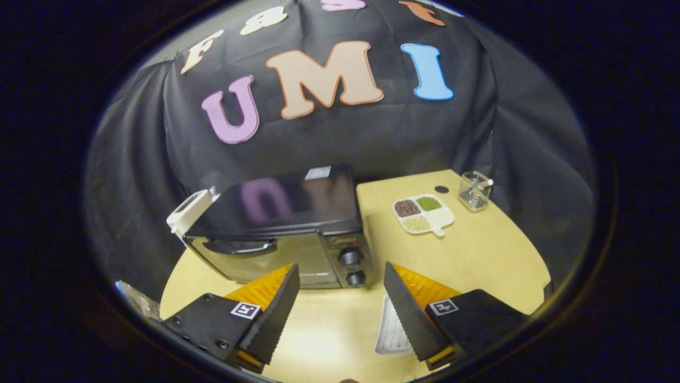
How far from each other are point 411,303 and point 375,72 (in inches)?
27.33

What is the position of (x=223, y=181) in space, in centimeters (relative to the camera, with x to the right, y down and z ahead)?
(-60.9, -10.1, 72.9)

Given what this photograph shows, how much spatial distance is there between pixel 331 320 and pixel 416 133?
71.2 cm

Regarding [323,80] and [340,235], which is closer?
[340,235]

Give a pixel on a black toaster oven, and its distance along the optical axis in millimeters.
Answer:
(281, 229), 210 millimeters

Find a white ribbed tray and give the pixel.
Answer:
(392,332)

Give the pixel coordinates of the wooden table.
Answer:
[489, 255]

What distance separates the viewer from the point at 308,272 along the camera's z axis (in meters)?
0.257

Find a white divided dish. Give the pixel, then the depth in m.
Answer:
(423, 214), 0.449 m

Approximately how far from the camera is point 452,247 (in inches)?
13.67

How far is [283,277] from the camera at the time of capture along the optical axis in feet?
0.372

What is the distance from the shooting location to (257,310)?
0.061 m

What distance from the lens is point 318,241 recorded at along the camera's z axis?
205 mm

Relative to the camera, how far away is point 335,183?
0.302m

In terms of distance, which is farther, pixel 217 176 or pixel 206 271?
pixel 217 176

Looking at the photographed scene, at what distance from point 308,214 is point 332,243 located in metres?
0.058

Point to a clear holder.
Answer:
[474,191]

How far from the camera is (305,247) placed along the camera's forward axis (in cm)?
21.3

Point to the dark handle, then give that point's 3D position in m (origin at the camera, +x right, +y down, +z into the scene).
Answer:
[240,246], at (-0.145, 0.077, 0.204)

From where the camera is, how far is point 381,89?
1.624 ft

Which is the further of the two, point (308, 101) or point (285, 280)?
point (308, 101)

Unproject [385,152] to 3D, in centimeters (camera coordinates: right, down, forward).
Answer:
(16.2, -20.4, 64.8)

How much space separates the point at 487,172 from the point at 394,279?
95.0 centimetres
